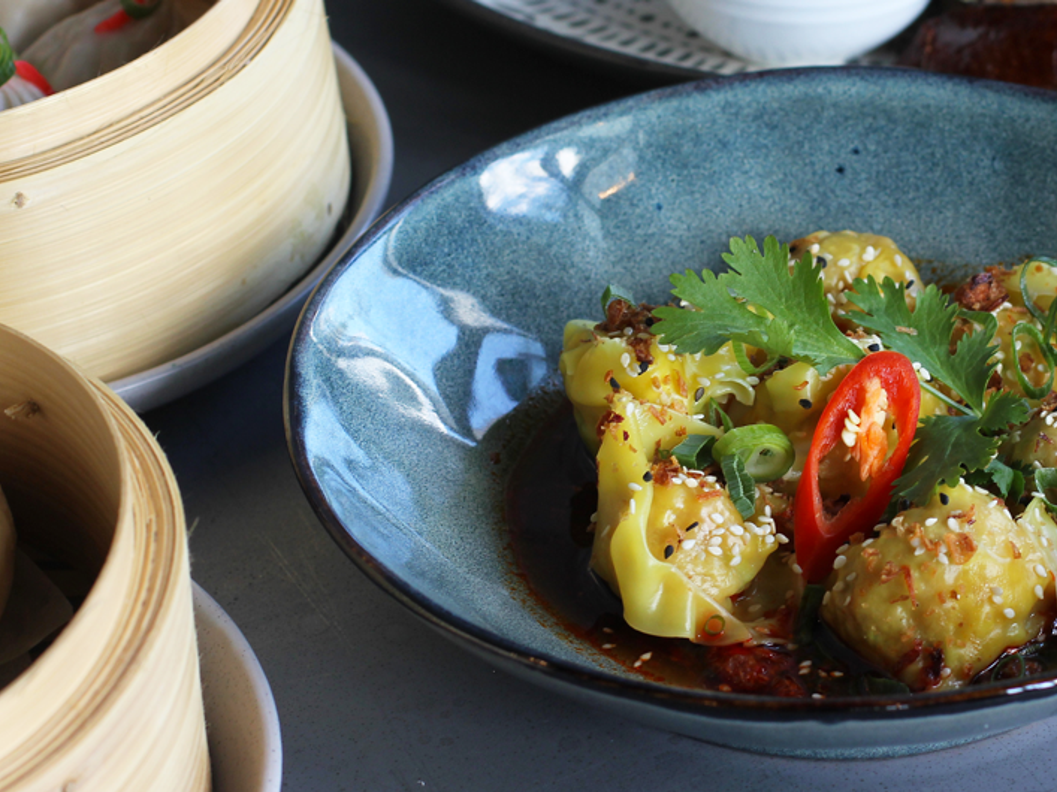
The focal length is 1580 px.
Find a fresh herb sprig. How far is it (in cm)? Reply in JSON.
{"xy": [757, 308], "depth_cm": 31.2}
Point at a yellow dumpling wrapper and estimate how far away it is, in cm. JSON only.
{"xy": [672, 531], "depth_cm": 29.8}
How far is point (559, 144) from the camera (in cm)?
35.6
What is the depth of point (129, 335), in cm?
32.3
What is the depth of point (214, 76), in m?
0.312
